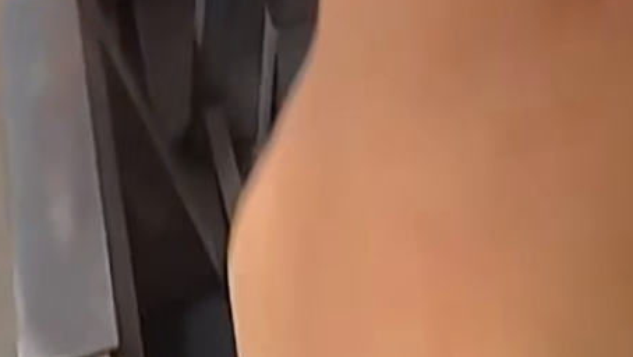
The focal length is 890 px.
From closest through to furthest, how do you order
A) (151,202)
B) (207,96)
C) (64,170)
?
(64,170) → (151,202) → (207,96)

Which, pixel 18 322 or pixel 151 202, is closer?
pixel 18 322

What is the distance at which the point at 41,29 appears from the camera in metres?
0.542

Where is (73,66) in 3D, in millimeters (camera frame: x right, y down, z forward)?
(-145, -67, 531)

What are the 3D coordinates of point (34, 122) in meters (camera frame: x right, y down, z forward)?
(-0.163, -0.033, 0.513)

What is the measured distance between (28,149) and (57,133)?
0.019 meters

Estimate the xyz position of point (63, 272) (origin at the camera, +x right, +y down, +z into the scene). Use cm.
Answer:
(-13.1, 4.9, 46.4)

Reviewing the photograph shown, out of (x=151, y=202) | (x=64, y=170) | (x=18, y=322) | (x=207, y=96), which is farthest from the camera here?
(x=207, y=96)

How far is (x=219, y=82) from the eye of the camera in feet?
3.670

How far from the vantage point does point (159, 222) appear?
0.888 meters

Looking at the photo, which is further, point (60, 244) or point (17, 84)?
point (17, 84)

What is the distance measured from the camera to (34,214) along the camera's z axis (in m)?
0.484

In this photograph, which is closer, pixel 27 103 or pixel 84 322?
pixel 84 322

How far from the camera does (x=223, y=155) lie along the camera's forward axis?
121.9 cm

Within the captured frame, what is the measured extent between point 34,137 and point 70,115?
24 mm

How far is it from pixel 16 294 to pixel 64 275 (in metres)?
0.026

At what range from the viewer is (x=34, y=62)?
1.745ft

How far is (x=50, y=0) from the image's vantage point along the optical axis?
553 mm

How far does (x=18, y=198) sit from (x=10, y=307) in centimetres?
6.6

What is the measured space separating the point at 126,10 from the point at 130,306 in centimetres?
92.6

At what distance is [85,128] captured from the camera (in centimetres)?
51.3

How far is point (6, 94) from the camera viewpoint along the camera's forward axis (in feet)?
1.711

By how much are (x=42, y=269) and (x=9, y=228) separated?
0.113ft
